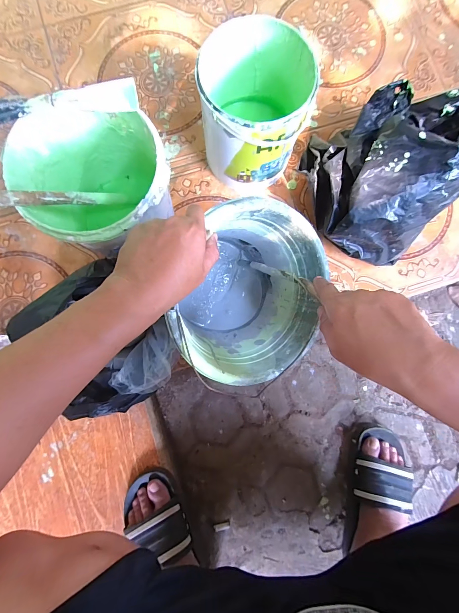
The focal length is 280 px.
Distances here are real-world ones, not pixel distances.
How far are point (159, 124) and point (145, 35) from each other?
0.206 meters

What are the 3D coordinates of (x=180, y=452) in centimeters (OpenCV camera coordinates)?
(-9.6, 28.7, 54.5)

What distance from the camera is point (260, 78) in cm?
50.2

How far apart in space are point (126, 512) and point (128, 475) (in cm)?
5.6

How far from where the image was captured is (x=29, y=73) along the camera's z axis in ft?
1.933

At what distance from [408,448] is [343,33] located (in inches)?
35.53

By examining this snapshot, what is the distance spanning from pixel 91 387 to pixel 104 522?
28.2 centimetres

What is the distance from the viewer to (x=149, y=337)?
1.493 feet

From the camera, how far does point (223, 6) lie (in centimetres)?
62.3

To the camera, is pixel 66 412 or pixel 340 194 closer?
pixel 66 412

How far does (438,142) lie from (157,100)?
53.9 cm

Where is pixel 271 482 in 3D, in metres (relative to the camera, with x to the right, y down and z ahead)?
(0.082, 0.344, 0.541)

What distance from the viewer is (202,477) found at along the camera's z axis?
1.792ft

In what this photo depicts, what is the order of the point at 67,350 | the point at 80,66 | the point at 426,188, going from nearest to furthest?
1. the point at 67,350
2. the point at 426,188
3. the point at 80,66

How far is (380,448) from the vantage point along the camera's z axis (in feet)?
1.730

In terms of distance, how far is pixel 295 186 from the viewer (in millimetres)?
580

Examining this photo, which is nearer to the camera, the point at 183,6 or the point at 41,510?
the point at 41,510

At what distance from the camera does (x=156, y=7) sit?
61.3cm

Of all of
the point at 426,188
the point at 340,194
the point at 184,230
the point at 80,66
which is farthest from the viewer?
the point at 80,66

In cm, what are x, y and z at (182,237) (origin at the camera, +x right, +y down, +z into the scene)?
(-4.6, -6.7, 27.0)

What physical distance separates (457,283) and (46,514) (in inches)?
36.39

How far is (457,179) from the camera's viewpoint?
403mm

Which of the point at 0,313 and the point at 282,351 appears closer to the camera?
the point at 282,351
